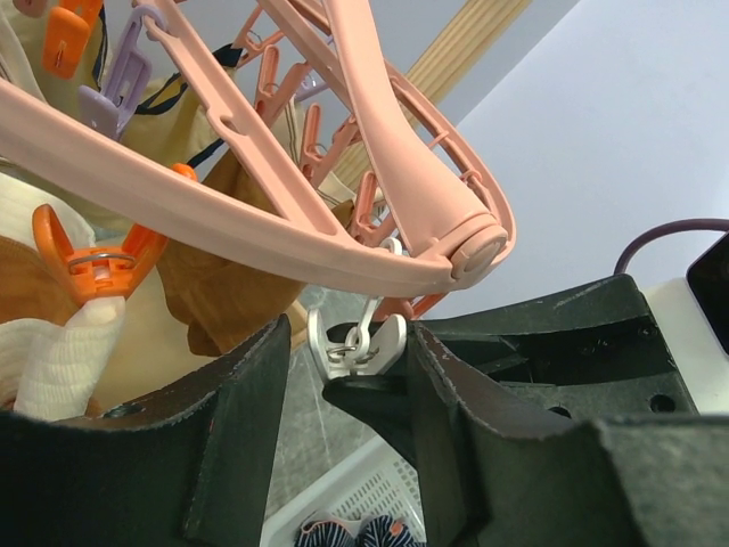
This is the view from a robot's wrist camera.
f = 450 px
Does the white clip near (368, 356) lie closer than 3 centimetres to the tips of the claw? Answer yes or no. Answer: Yes
